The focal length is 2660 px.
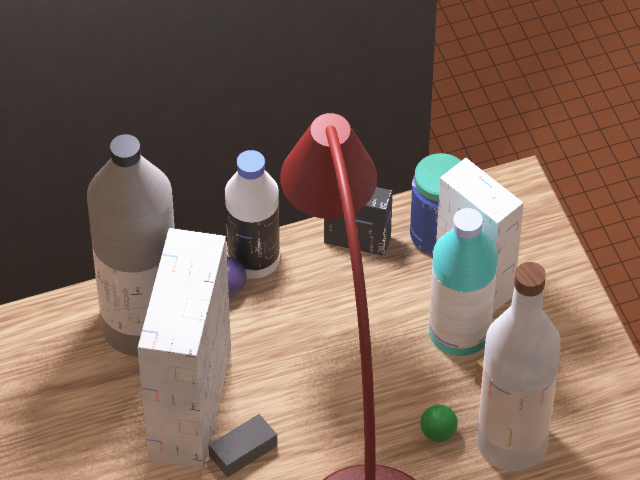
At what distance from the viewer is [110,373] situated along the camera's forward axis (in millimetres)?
2890

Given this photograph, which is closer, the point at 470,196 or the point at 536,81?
the point at 470,196

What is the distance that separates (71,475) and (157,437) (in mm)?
106

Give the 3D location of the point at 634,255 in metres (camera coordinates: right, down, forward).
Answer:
(0.450, 0.022, 3.805)

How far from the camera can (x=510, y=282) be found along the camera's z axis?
2.921m

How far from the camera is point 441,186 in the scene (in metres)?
2.847

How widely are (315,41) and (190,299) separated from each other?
0.712m

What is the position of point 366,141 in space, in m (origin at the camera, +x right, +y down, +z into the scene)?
(0.061, -0.130, 3.514)

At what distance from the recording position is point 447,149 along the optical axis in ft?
12.869

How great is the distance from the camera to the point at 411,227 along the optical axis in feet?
9.771

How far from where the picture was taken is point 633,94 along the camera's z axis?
3.987 metres

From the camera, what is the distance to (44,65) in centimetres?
318.0

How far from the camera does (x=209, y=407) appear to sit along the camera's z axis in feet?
9.171

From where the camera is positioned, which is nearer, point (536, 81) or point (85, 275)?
point (85, 275)

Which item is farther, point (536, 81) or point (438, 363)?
point (536, 81)

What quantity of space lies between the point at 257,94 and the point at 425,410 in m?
0.674

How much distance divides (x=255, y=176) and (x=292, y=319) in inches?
7.22
